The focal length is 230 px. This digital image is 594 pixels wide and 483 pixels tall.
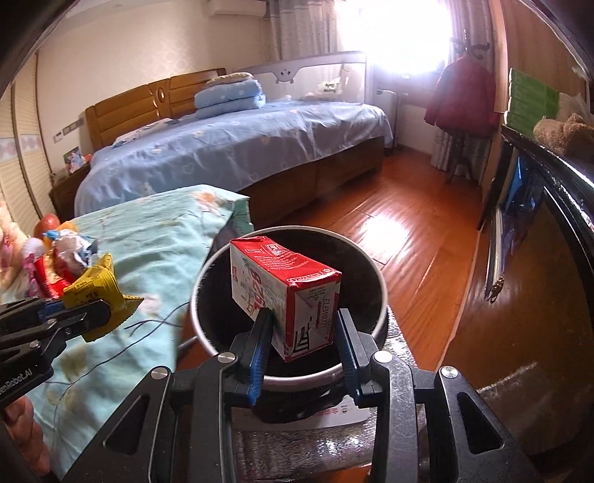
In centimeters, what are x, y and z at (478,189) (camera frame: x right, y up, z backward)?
(154.0, 57.4, -149.2)

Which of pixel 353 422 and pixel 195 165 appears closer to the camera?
pixel 353 422

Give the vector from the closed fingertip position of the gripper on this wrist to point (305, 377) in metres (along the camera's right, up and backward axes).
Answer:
(0.002, -0.055, -0.024)

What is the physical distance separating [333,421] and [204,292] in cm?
29.4

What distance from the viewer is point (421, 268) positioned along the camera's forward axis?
858 millimetres

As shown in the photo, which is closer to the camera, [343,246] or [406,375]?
[406,375]

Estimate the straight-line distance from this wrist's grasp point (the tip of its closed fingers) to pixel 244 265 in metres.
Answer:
0.05

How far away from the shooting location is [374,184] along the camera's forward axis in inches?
57.03

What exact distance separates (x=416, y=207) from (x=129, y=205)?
1.38 metres

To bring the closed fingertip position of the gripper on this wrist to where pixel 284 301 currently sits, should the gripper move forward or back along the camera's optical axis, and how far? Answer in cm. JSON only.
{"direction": "back", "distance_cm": 2.7}

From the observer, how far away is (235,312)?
280 mm

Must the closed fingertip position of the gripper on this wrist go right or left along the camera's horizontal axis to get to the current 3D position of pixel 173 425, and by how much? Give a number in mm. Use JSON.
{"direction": "left", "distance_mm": 42}

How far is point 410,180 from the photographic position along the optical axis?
1.54 m

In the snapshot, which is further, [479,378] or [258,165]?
[258,165]

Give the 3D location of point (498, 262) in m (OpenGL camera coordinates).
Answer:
(0.522, -0.019, -0.441)

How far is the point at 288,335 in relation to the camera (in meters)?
0.10

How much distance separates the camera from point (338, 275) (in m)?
0.11

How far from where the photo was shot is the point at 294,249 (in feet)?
1.01

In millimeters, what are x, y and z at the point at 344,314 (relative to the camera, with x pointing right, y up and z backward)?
(21, -30, -111)

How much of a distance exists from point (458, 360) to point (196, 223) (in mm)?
527

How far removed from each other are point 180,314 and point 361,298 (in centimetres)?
20.7

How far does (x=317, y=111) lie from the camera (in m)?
0.96

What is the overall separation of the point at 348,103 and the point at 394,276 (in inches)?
48.17

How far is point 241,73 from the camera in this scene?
133.5 cm

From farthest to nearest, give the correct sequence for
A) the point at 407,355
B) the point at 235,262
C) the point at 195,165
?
the point at 195,165
the point at 407,355
the point at 235,262

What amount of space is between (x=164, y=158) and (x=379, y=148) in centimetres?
140.8

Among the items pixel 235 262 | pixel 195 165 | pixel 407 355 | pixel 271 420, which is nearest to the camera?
pixel 235 262
